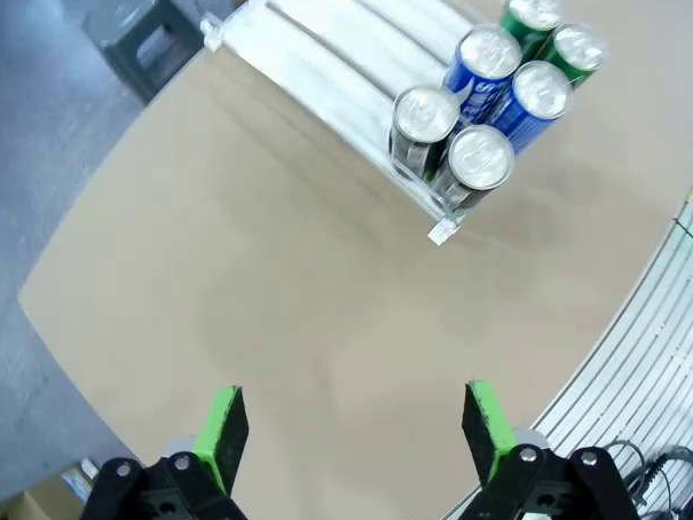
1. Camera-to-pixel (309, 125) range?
441 millimeters
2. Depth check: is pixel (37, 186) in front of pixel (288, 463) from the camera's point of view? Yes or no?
No
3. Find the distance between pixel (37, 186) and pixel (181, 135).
1482 millimeters
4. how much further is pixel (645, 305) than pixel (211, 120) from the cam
92 millimeters
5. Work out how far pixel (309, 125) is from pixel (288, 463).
380 millimeters
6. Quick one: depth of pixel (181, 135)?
449 millimeters
